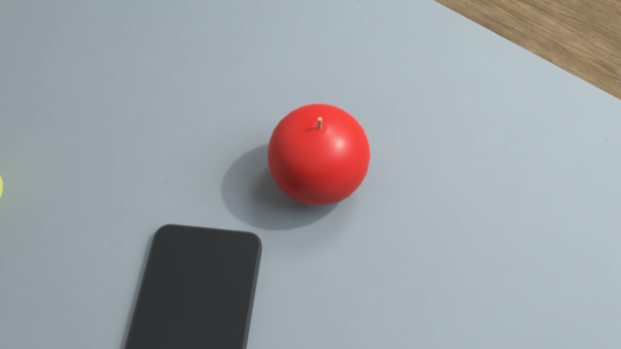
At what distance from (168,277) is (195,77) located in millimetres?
178

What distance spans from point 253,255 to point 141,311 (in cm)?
8.1

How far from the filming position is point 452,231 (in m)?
0.430

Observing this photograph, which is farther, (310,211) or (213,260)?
(310,211)

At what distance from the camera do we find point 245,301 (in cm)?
39.5

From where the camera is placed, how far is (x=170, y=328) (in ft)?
1.265

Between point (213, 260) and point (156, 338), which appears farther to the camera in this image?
point (213, 260)

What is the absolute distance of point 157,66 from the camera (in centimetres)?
50.6

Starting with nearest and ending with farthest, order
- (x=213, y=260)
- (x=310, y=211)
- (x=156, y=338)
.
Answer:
1. (x=156, y=338)
2. (x=213, y=260)
3. (x=310, y=211)

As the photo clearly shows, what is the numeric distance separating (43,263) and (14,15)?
24.8 centimetres

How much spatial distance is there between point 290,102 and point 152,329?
20.8 cm

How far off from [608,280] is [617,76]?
1.204m

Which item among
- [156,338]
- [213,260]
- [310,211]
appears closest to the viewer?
[156,338]

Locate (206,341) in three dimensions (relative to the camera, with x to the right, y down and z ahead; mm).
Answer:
(-66, 106, 381)

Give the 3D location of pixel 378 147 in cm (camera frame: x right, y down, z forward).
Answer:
(5.3, -2.1, 46.6)

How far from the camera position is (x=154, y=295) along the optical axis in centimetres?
39.7

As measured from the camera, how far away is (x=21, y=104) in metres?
0.485

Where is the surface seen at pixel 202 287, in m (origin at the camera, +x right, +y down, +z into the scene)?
(-0.072, 0.075, 0.399)

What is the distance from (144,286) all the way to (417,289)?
0.184 metres

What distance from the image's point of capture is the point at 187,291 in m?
0.398

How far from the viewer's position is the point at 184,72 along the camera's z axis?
50.3 cm

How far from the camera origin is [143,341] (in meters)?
0.381
